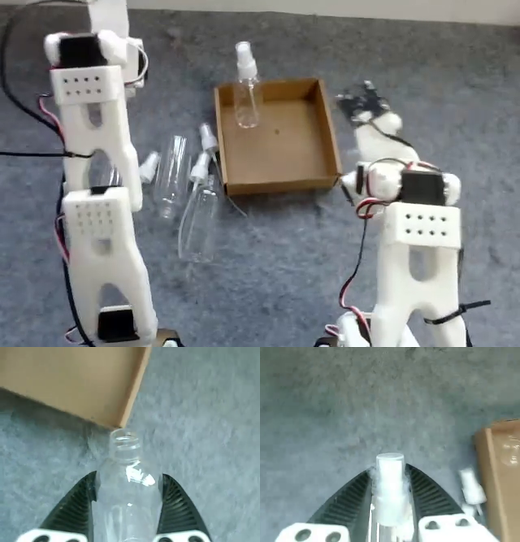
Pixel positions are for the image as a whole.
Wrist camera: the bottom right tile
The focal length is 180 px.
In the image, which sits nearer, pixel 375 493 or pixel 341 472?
pixel 375 493

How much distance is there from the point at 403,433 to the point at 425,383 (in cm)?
7.2

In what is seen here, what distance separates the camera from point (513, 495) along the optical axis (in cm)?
22.7

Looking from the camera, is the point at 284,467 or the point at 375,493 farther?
the point at 284,467

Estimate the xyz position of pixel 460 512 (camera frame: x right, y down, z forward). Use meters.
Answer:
(0.032, 0.031, 0.085)

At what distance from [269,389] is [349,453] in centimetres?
14.5

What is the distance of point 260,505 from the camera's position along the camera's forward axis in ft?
0.829

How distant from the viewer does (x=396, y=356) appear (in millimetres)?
244

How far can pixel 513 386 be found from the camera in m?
0.231

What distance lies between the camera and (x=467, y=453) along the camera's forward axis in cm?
23.4

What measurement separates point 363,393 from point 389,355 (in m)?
0.061

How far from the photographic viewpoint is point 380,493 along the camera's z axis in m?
0.124

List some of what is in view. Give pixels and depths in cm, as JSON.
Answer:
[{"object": "grey worktop", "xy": [382, 395], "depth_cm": 24.4}]

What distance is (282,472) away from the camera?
0.252 m

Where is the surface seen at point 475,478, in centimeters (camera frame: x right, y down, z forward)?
(10.8, 4.3, 23.2)

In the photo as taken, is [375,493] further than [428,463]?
No

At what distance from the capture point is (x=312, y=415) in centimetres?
25.1

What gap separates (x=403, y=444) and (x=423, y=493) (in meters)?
0.141
